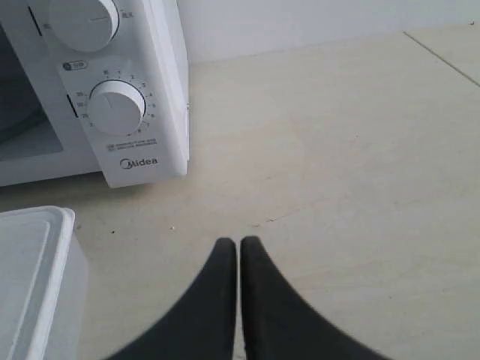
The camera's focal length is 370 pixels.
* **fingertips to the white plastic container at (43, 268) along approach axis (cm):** 12.5
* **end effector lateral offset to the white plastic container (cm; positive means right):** -13.8
